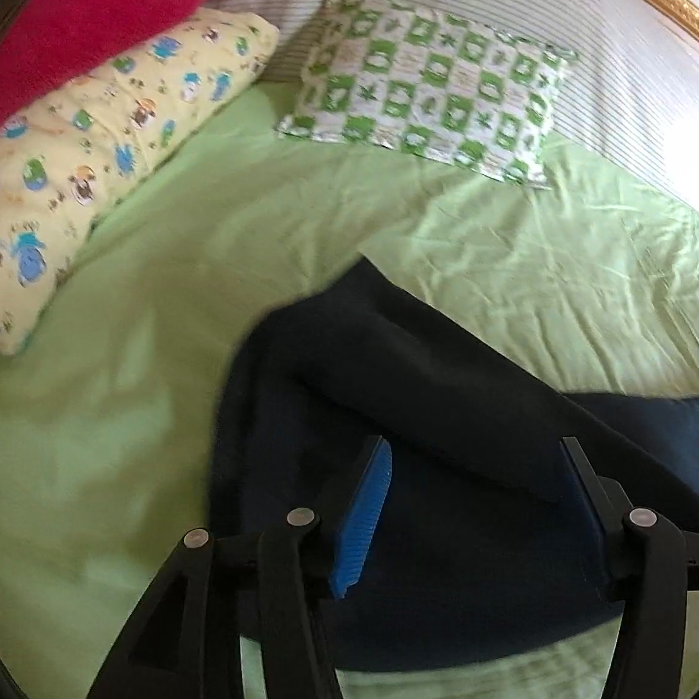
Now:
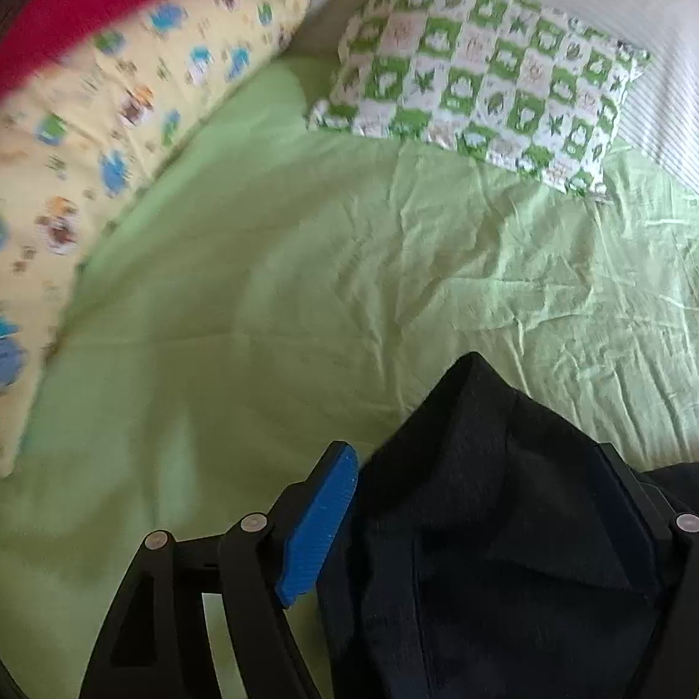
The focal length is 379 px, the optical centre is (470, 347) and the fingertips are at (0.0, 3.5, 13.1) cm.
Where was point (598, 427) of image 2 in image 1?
[507, 352]
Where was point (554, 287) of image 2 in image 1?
[475, 247]
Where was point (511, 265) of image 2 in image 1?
[433, 229]
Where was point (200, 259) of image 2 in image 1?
[180, 220]
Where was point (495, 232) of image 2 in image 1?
[422, 205]
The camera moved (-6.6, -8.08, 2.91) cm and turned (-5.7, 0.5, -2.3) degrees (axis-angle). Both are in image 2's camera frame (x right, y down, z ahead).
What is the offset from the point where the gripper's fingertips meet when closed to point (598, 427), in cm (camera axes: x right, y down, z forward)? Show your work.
Same point in image 1: (507, 352)
Lens distortion: small
With the camera's turn undone = (507, 352) rotated by (5.7, -0.5, 2.3) degrees = (504, 316)
Disparity in y = 316 − 427 = -111 px
Pixels from centre = 316 − 347 = -31 px
Depth = (focal length × move down − pixels from centre × move ahead) / disparity = (379 × (-8.08) − (-31) × 2.91) / (-111) = (-3062.32 − (-90.21)) / (-111) = -2972.11 / (-111) = 26.8 cm
Right of the camera ≈ 9.6 cm
Down from the camera ≈ 5.9 cm
From the fingertips = (right, down, depth) − fingertips = (9.6, 5.9, 26.8) − (0.0, 3.5, 13.1) = (9.6, 2.4, 13.7) cm
Between the fingers? no
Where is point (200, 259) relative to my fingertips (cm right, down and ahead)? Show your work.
Same point in image 1: (180, 220)
Lens distortion: too large to triangulate
Depth ≈ 18.6 cm
Right of the camera ≈ -16.8 cm
Down from the camera ≈ -5.5 cm
From the fingertips = (right, down, depth) − fingertips = (-16.8, -5.5, 18.6) − (0.0, 3.5, 13.1) = (-16.8, -9.0, 5.5) cm
Between the fingers? no
